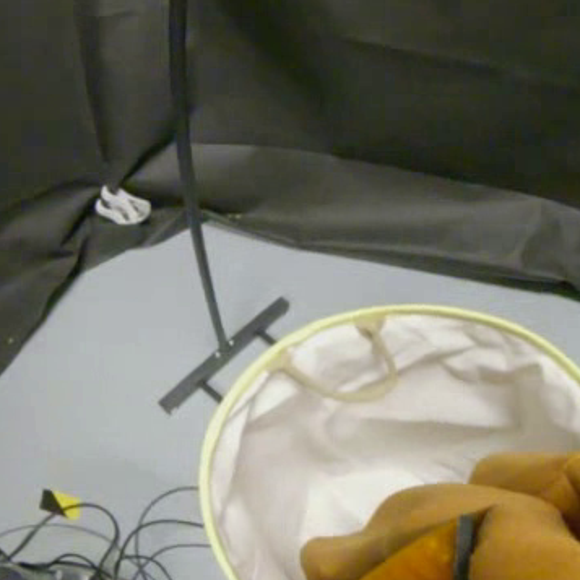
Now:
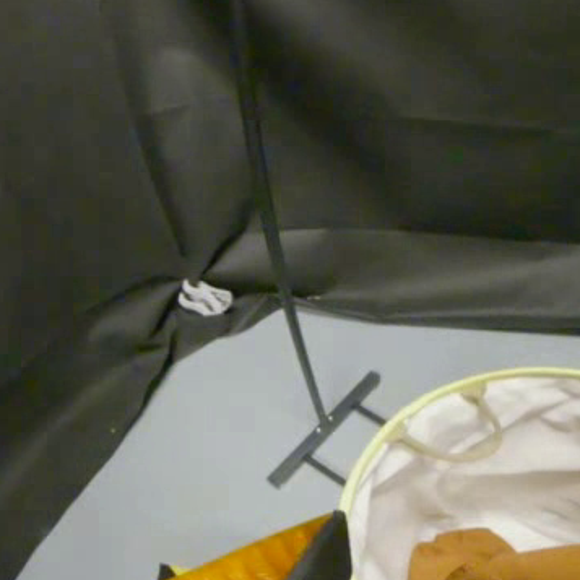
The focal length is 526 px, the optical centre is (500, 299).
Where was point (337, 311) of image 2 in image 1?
[256, 231]
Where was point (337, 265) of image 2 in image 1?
[262, 185]
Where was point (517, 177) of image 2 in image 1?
[457, 116]
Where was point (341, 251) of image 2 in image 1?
[269, 170]
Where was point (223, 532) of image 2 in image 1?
[110, 458]
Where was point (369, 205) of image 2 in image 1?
[302, 128]
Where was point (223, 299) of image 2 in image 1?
[140, 209]
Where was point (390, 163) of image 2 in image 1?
[330, 86]
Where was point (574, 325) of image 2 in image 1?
[498, 274]
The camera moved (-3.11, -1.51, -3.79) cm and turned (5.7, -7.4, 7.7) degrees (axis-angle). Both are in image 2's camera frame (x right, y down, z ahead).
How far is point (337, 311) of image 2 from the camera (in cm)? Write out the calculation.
Match in image 1: (256, 231)
Lens distortion: too large to triangulate
Estimated depth: about 120.0 cm
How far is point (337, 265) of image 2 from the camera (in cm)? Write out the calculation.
Match in image 1: (262, 185)
Lens distortion: too large to triangulate
Estimated depth: about 110.1 cm
